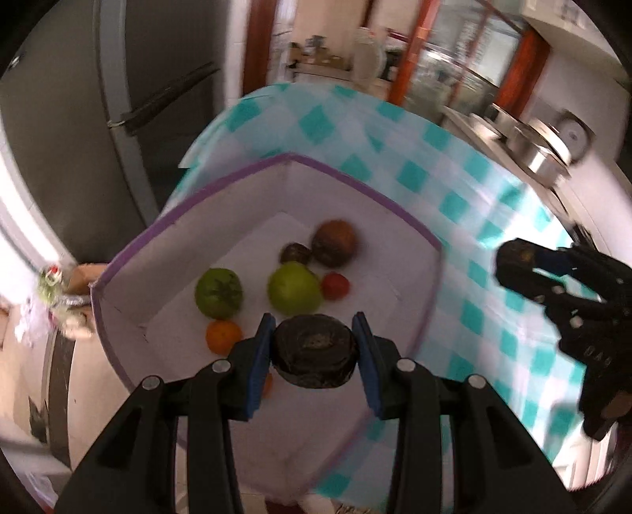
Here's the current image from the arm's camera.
### What depth would a depth sensor at the camera report for the grey fridge @ (158, 79)?
373 mm

### What depth would a depth sensor at the camera report for the surface at (191, 101)?
612 mm

### What depth would a depth sensor at the camera report for the purple-rimmed white box @ (355, 186)?
307 mm

### What depth would a depth sensor at the camera report for the dark round fruit @ (315, 352)?
98 mm

### What depth would a depth sensor at the camera report for the surface at (439, 102)?
1104 mm

### What depth would a depth sensor at the camera report for the brown fruit @ (335, 247)?
316 mm

